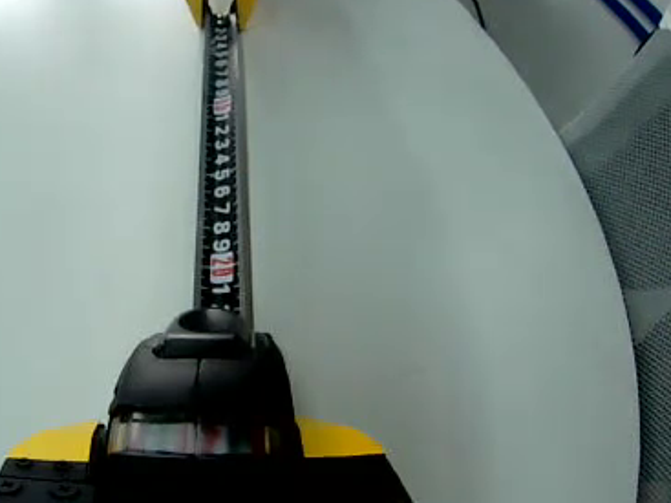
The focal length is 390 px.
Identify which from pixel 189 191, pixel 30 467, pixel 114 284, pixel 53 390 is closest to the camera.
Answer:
pixel 30 467

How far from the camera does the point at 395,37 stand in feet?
0.962

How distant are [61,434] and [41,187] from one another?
0.154 m

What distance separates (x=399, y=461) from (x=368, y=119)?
0.625 feet

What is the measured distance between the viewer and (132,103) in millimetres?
204

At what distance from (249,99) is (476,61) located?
21.7 cm

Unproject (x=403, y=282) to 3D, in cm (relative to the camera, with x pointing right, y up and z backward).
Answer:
(3.4, -1.5, -19.0)

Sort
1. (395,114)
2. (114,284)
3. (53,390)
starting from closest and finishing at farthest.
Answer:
(53,390) → (114,284) → (395,114)

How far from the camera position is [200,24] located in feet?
0.787

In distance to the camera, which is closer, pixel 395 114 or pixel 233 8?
pixel 395 114

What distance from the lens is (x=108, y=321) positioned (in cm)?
14.7

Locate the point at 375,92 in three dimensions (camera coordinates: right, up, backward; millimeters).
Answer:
(33, 106, -250)

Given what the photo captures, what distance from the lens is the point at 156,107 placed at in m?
0.206

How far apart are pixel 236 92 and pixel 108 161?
0.087 metres

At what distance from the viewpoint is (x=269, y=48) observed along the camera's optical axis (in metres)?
0.252

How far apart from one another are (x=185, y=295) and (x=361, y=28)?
259 millimetres

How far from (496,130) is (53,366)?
310 mm

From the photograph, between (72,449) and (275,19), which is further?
(275,19)

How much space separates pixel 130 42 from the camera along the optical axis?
0.232 m

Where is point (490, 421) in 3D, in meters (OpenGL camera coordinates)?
(0.083, -0.081, -0.170)

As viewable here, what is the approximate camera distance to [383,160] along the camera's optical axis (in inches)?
8.74

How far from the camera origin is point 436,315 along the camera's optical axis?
187 millimetres
